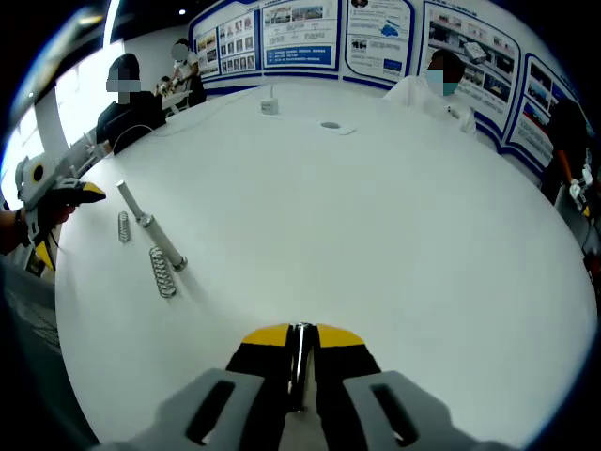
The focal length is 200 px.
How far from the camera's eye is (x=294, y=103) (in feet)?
1.640

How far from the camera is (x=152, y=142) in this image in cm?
38.1

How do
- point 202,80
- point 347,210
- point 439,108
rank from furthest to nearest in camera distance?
point 202,80 > point 439,108 > point 347,210

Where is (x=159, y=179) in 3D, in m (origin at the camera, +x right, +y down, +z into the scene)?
(-0.230, -0.083, 0.245)

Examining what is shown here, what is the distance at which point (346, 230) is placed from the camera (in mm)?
179

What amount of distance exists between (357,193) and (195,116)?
600mm

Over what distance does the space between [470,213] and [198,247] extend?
33.4cm

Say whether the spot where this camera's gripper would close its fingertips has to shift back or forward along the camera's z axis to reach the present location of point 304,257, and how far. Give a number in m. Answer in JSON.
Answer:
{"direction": "forward", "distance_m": 0.034}

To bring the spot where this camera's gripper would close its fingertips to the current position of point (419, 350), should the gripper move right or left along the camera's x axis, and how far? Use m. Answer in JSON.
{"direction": "right", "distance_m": 0.079}

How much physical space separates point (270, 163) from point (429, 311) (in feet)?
0.825

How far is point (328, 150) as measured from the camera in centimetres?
28.3

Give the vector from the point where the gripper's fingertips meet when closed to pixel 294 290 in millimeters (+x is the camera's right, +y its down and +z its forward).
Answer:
(-11, -19, 15)

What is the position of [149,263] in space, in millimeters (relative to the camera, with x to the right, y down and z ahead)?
(-151, 31, 149)

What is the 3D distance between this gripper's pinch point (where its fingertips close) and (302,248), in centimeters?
6.3

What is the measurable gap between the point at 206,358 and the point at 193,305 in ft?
0.139

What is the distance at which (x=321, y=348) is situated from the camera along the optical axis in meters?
0.076

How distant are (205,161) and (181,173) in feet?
0.140

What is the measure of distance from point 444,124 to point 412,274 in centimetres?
76.8

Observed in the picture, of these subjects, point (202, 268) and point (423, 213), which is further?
point (423, 213)

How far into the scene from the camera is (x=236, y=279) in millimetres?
145

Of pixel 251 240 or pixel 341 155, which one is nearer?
pixel 251 240

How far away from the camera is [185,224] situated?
0.599 ft

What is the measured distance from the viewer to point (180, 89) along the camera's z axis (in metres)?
1.584

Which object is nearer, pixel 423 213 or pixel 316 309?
pixel 316 309

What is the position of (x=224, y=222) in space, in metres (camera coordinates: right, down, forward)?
(-0.078, -0.010, 0.184)

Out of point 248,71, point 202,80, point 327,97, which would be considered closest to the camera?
point 327,97

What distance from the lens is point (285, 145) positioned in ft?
0.969
